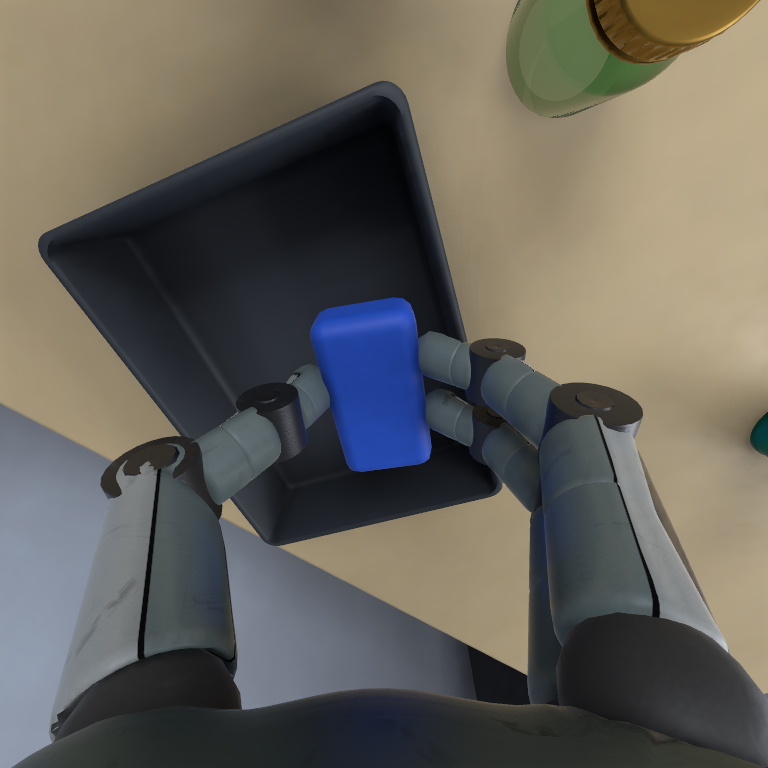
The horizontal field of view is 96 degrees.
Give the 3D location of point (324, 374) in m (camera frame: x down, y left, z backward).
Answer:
(-0.003, 0.020, -0.116)

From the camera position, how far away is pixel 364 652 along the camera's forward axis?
69.0 centimetres

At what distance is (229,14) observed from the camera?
0.131 m

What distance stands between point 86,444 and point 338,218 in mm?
224

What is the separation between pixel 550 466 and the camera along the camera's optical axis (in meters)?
0.064

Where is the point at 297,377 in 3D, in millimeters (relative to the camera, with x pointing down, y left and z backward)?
(-2, 29, -115)

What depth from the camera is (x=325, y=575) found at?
2.453 feet

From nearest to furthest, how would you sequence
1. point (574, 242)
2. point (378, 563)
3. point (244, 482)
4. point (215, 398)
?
point (244, 482) < point (574, 242) < point (215, 398) < point (378, 563)

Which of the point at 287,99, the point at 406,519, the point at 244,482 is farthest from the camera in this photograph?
the point at 406,519

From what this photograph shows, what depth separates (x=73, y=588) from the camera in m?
0.465

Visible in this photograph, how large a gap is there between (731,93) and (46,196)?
0.300m

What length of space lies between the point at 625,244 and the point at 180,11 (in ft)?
0.691

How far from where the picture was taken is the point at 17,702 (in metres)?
0.375

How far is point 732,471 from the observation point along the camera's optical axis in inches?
9.40

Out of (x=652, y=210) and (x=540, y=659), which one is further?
(x=652, y=210)

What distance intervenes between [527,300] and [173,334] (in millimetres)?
183

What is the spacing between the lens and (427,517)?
26.3 centimetres

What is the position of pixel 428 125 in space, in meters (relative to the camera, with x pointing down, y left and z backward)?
(-0.109, -0.019, -0.146)

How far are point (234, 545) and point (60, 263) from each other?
0.653m

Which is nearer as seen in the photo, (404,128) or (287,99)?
(404,128)

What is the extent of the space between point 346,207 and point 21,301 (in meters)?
0.182

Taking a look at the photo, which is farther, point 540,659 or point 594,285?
point 594,285

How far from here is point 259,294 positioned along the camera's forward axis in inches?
6.95
